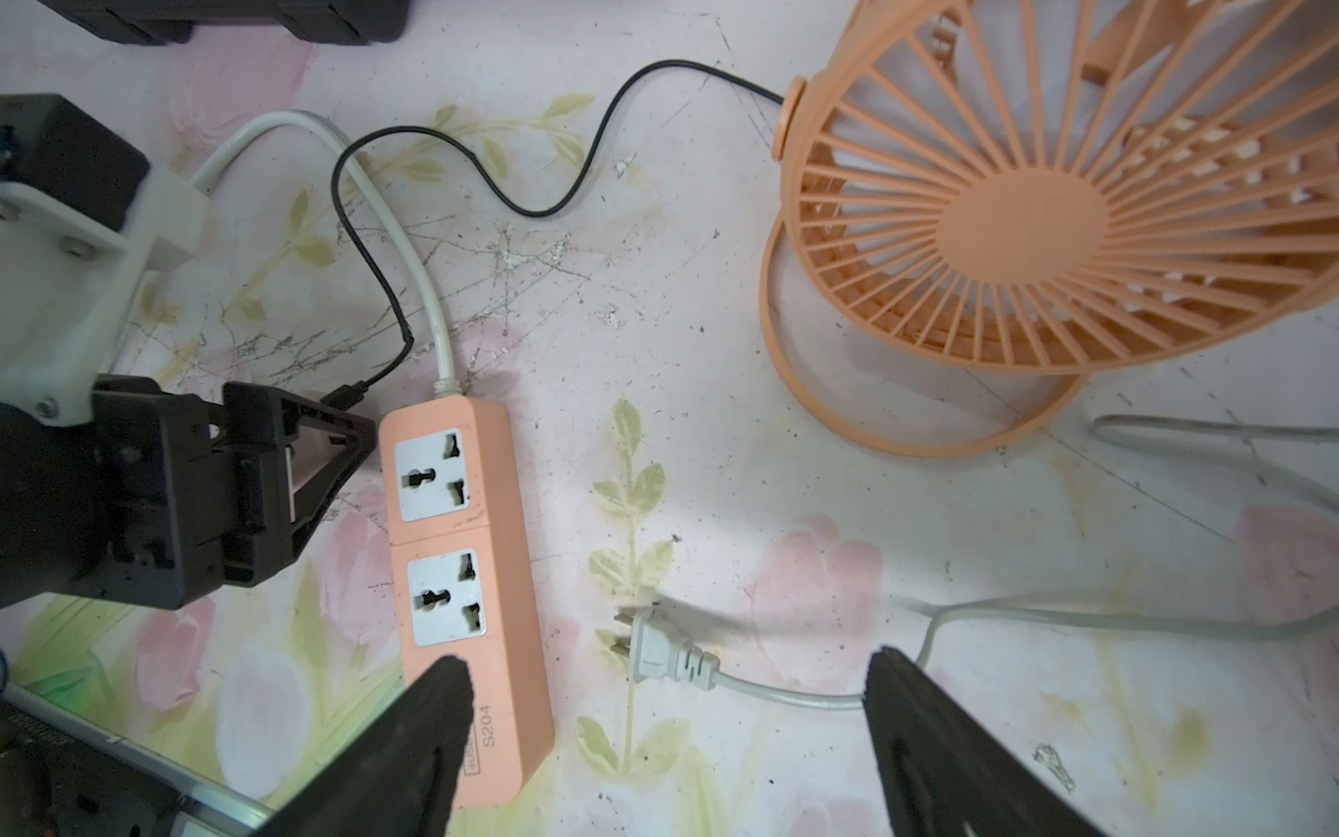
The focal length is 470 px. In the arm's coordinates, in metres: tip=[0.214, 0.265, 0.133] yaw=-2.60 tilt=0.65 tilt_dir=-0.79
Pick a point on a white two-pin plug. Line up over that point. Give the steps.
White two-pin plug: at (659, 655)
Where the gripper would land: (711, 576)
Gap right in the image ≈ -0.021 m
Gap up in the image ≈ -0.028 m
Image right, in the arm's axes = (cos(yaw), sin(yaw)) = (cos(-2.60), sin(-2.60)) = (-0.857, -0.516)
Image up, in the arm's axes = (-sin(yaw), cos(yaw)) = (0.516, -0.857)
Move = gap right × image right + gap up × image up = -0.021 × (-0.857, -0.516) + (-0.028) × (0.516, -0.857) = (0.004, 0.035) m
Target = tip + move = (0.214, 0.265) + (0.004, 0.035) = (0.218, 0.300) m
Length of the move = √(0.004² + 0.035²) = 0.035 m
Lined up already (within 0.02 m)? 0.035 ≥ 0.02, so no
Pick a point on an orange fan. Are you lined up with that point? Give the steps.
Orange fan: at (1029, 217)
Where the gripper would land: (711, 576)
Gap right in the image ≈ 0.091 m
Gap up in the image ≈ 0.101 m
Image right, in the arm's axes = (cos(yaw), sin(yaw)) = (cos(-2.60), sin(-2.60)) = (-0.857, -0.516)
Image up, in the arm's axes = (-sin(yaw), cos(yaw)) = (0.516, -0.857)
Move = gap right × image right + gap up × image up = 0.091 × (-0.857, -0.516) + 0.101 × (0.516, -0.857) = (-0.026, -0.134) m
Target = tip + move = (0.214, 0.265) + (-0.026, -0.134) = (0.188, 0.131) m
Length of the move = √((-0.026)² + (-0.134)²) = 0.136 m
Lined up (within 0.02 m)? 0.136 ≥ 0.02, so no
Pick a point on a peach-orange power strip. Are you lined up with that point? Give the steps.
Peach-orange power strip: at (463, 566)
Where the gripper would land: (711, 576)
Gap right in the image ≈ -0.106 m
Gap up in the image ≈ 0.004 m
Image right, in the arm's axes = (cos(yaw), sin(yaw)) = (cos(-2.60), sin(-2.60)) = (-0.857, -0.516)
Image up, in the arm's axes = (-sin(yaw), cos(yaw)) = (0.516, -0.857)
Move = gap right × image right + gap up × image up = -0.106 × (-0.857, -0.516) + 0.004 × (0.516, -0.857) = (0.093, 0.051) m
Target = tip + move = (0.214, 0.265) + (0.093, 0.051) = (0.307, 0.316) m
Length of the move = √(0.093² + 0.051²) = 0.106 m
Lined up (within 0.02 m)? 0.106 ≥ 0.02, so no
